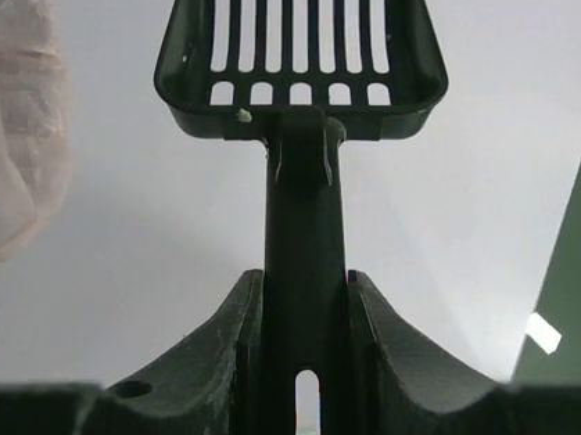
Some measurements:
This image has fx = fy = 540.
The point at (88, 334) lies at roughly 629 millimetres from the camera.
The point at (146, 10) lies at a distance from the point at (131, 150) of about 136 millimetres.
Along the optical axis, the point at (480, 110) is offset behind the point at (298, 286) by 510 millimetres.
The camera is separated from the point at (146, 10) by 498 millimetres.
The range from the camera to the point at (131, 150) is 551 millimetres.
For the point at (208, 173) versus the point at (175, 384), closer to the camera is the point at (175, 384).
